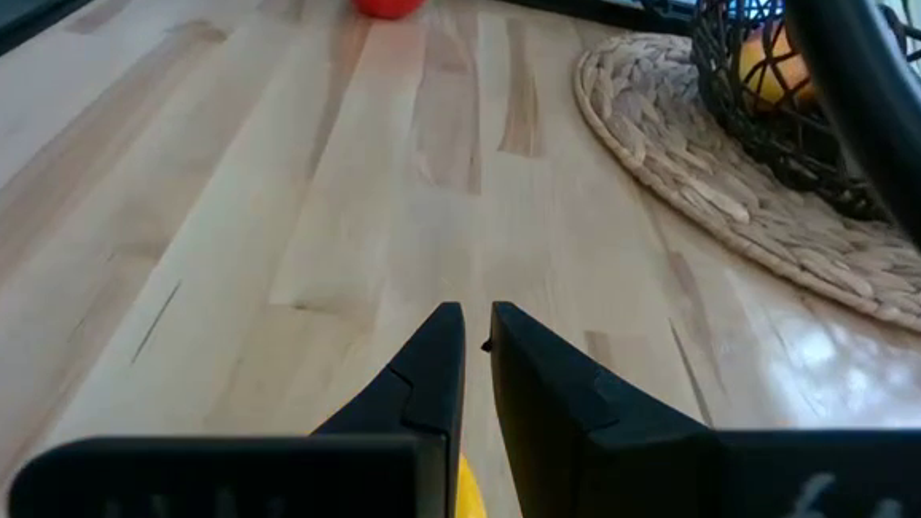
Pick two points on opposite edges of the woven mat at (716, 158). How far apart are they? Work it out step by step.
True span ~ 29.2 cm
Edge pixels: (594, 48), (905, 328)
Span in pixels = sqrt((905 - 594)**2 + (328 - 48)**2) = 418 px
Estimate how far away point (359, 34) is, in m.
0.39
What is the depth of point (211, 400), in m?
0.16
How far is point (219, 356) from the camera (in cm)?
17.3
